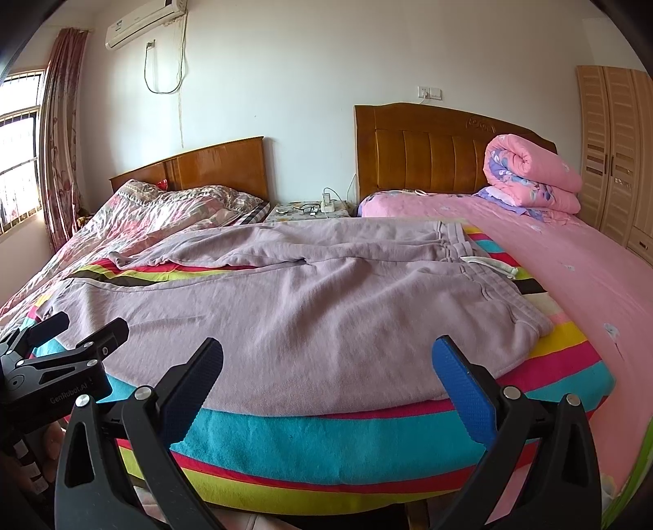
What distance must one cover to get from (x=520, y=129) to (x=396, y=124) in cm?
106.7

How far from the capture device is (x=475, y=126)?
4.295ft

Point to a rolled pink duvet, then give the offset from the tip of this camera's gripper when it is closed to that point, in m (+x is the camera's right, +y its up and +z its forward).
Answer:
[532, 175], offset (1.088, 0.538, 0.814)

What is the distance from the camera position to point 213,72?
4.031 feet

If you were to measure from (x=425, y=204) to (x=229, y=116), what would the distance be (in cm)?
140.6

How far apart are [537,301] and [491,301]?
10.8 cm

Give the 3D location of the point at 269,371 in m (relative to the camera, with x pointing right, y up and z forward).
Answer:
(-0.060, -0.102, 0.233)

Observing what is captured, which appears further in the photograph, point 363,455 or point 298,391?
point 298,391

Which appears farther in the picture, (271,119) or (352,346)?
(271,119)

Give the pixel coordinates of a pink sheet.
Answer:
(571, 261)

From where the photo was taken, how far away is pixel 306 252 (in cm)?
40.0

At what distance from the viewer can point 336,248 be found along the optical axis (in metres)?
0.41

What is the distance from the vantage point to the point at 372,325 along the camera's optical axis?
0.915ft

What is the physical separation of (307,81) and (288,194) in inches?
32.23

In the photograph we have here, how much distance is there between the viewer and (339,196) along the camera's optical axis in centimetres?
168.6

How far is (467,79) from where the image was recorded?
3.999 ft

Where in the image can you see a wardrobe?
(612, 155)

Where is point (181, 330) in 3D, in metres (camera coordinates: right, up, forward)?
(-0.196, -0.081, 0.286)

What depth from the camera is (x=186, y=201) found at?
1343 millimetres

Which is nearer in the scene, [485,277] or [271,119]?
[485,277]
